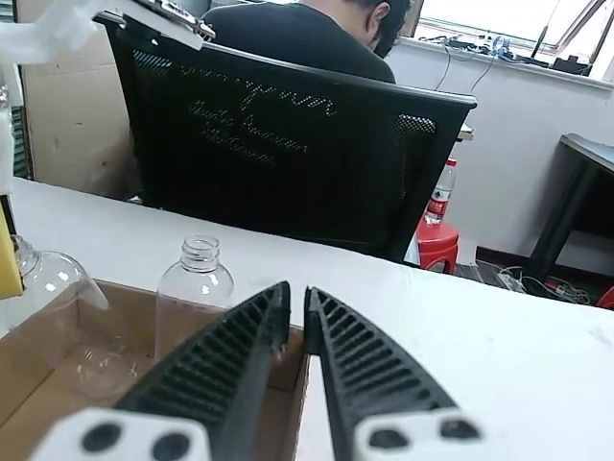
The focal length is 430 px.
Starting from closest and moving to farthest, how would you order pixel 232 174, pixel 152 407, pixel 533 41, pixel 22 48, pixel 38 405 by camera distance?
1. pixel 152 407
2. pixel 22 48
3. pixel 38 405
4. pixel 232 174
5. pixel 533 41

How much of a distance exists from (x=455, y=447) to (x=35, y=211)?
45.1 cm

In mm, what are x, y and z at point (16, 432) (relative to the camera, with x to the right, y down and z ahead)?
(-158, 107, 228)

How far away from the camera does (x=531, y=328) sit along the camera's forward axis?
1.369 ft

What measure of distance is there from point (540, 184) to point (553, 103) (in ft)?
1.297

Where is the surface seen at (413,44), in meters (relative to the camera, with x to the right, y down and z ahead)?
(0.462, -0.865, 2.019)

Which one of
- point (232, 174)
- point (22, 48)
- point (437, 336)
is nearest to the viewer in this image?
point (22, 48)

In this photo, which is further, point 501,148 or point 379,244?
point 501,148

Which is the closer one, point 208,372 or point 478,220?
point 208,372

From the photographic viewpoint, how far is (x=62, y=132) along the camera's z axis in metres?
1.341

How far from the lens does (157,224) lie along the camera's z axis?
44.2cm

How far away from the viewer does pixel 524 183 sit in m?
2.187

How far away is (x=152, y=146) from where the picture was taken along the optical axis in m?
0.689

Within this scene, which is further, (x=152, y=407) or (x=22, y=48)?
(x=22, y=48)

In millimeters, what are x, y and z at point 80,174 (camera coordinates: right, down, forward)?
(-798, -192, 1479)

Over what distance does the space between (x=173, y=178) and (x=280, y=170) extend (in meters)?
0.184

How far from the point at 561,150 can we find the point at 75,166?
210.7cm

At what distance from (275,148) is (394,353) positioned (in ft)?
1.868

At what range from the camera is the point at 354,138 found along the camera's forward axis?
0.624 metres

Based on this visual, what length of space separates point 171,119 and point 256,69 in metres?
0.164

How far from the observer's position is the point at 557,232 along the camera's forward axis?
7.022 feet

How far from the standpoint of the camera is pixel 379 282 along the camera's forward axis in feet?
1.420

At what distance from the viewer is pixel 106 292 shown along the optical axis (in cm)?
28.8
